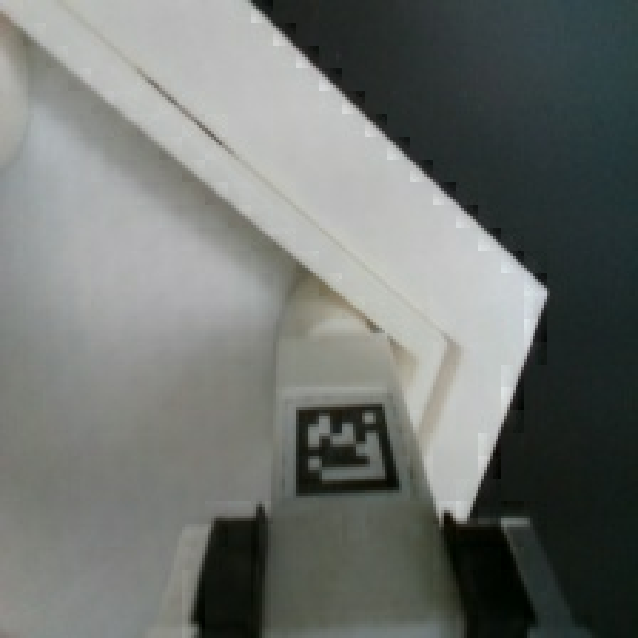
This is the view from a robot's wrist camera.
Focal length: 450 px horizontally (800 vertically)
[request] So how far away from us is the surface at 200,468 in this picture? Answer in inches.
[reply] ~6.5 inches
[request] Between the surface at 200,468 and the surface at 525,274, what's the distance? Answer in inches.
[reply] ~4.6 inches
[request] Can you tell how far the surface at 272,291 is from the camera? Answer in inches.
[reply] ~6.1 inches
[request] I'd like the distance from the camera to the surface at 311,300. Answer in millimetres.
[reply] ~141 millimetres
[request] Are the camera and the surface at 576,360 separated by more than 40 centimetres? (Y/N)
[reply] N
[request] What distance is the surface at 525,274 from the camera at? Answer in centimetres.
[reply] ~13.8 centimetres
